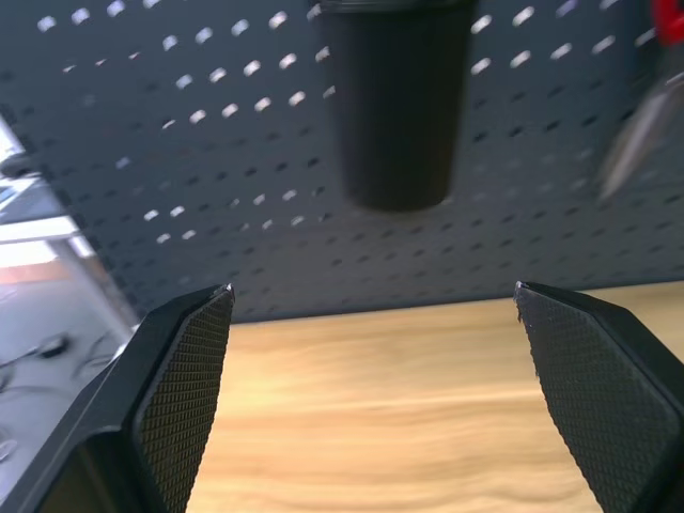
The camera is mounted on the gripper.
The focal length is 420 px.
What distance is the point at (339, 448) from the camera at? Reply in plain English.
Approximately 29.5 centimeters.
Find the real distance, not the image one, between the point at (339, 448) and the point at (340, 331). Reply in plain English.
Close to 10.0 centimeters.
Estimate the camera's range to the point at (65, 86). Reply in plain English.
I'd say 26.7 centimeters.
